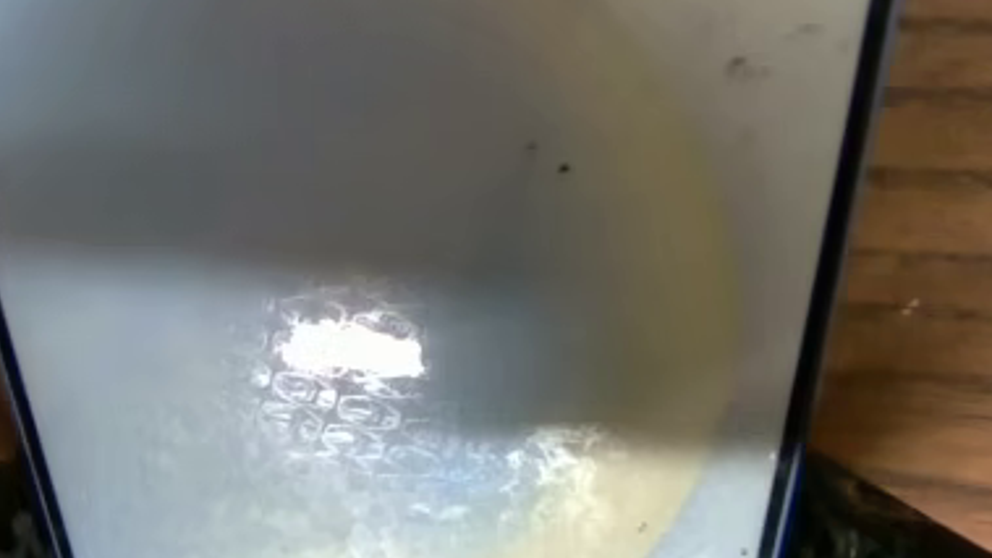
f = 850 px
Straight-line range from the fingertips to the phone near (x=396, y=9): 2.2 in.
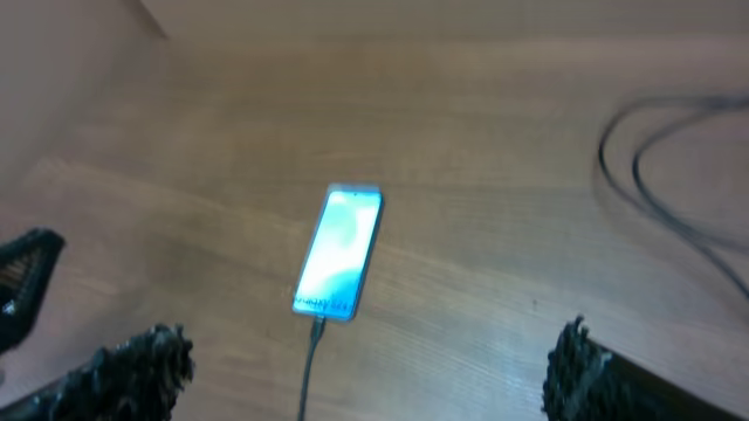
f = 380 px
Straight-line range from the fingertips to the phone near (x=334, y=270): 13.5 in.
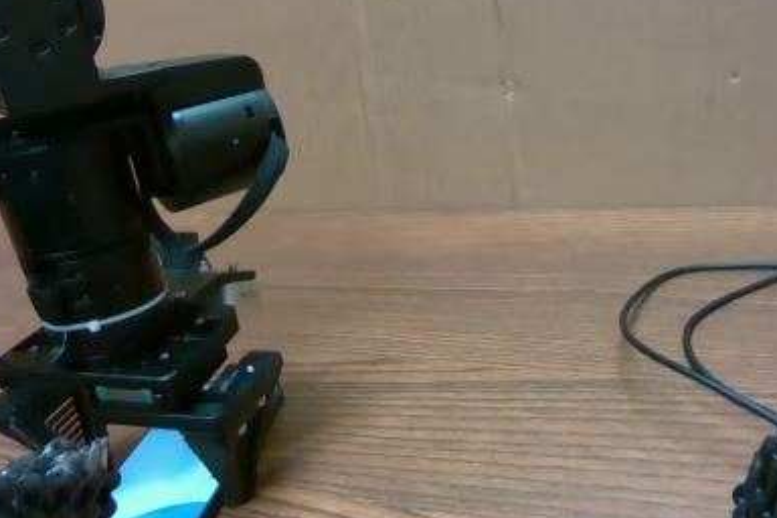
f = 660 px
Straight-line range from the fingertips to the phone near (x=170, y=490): 12.5 in.
